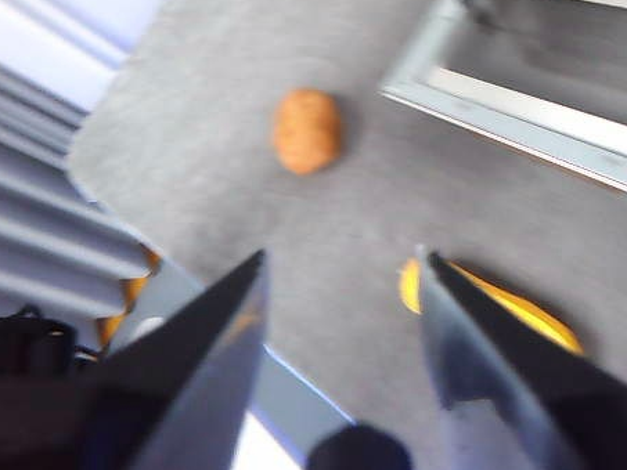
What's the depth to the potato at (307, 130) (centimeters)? 56.6 centimeters
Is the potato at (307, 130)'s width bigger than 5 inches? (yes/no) no
